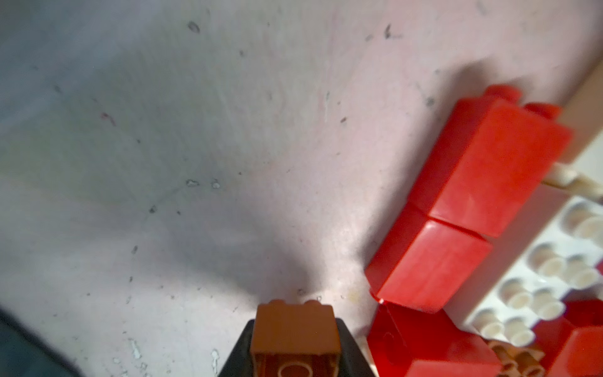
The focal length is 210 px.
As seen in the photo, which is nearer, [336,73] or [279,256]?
[336,73]

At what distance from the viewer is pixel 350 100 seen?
0.237 feet

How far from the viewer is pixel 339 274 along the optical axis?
0.102 metres

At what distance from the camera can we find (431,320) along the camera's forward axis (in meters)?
0.097

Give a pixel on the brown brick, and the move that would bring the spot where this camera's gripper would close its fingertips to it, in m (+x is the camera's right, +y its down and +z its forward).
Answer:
(295,329), offset (0.000, -0.007, -0.019)

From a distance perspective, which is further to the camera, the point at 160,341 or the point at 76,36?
the point at 160,341

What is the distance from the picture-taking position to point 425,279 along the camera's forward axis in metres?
0.086

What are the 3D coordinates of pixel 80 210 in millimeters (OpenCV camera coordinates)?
(-87, 3, 85)

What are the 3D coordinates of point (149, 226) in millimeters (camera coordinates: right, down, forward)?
(-61, 10, 89)

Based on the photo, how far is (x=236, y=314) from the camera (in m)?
0.110

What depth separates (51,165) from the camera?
0.078 m

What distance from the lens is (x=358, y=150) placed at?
0.079m

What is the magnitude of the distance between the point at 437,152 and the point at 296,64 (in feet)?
0.191

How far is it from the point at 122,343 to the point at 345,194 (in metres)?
0.142

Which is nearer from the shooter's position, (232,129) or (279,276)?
(232,129)

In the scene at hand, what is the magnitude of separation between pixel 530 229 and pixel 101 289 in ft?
0.611

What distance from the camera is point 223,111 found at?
0.238 ft

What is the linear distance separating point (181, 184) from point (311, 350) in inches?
2.88
